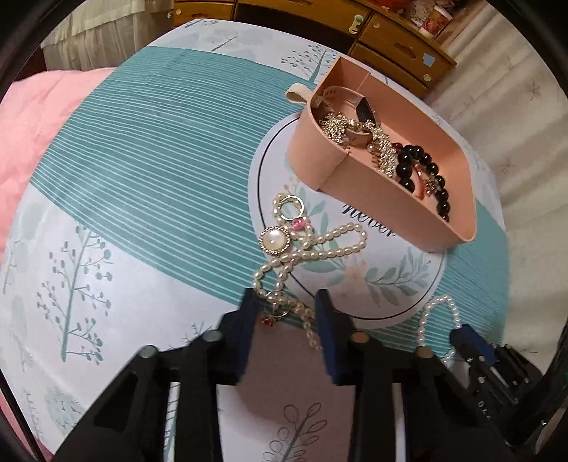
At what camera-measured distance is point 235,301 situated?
0.126 metres

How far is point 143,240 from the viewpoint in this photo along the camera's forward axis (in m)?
0.120

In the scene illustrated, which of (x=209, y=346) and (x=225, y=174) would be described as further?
(x=225, y=174)

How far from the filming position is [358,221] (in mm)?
159

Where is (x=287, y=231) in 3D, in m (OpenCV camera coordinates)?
(0.003, -0.006, 0.142)

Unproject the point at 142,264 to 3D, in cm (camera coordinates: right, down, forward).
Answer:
(-8.8, 1.5, 11.7)

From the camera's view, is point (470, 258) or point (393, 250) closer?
point (393, 250)

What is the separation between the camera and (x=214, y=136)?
0.149 m

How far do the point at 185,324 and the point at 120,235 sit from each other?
73 mm

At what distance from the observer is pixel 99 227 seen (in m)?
0.113

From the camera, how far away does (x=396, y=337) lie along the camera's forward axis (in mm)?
144

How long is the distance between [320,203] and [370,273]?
0.208ft

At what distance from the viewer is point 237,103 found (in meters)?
0.162

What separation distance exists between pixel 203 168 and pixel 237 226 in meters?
0.049

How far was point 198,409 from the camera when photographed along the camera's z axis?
0.043 meters

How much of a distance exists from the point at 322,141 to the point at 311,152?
1.5cm

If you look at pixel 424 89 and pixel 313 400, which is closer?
pixel 313 400

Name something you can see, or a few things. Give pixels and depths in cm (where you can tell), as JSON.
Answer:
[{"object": "pink tray", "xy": [458, 199], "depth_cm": 16.7}, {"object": "round pearl brooch", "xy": [274, 240], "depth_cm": 13.8}, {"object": "pearl bracelet", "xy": [440, 320]}, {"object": "tangled pearl necklace", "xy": [322, 255]}, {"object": "pink blanket", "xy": [32, 124]}]
